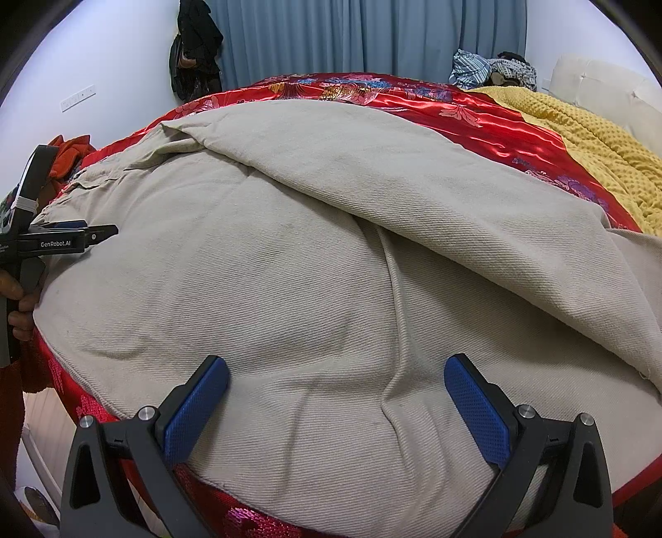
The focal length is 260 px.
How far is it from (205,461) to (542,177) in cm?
36.6

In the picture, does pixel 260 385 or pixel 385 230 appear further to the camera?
pixel 385 230

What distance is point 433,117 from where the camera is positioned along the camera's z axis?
345mm

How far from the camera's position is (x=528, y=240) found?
95 millimetres

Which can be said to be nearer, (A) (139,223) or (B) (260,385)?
(B) (260,385)

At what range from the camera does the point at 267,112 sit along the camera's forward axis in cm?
22.4

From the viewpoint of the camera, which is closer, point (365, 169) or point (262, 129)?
point (365, 169)

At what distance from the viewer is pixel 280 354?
0.10 m

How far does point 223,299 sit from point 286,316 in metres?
0.03

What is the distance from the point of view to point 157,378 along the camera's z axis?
92 mm

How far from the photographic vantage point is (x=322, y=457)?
0.243 ft

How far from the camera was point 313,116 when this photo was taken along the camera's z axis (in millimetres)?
207

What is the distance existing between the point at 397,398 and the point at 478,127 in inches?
18.00

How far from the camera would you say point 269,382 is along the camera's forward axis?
0.09 meters

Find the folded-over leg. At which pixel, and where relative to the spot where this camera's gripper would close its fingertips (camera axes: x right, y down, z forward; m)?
(413, 198), offset (0.037, -0.077, -0.017)

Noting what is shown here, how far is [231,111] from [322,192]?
229mm

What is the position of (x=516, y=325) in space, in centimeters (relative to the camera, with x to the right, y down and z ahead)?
(8.5, 2.0, 9.6)

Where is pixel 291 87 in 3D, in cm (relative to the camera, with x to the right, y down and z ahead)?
(-9.1, -42.1, 42.6)

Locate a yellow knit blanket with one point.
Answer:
(599,137)
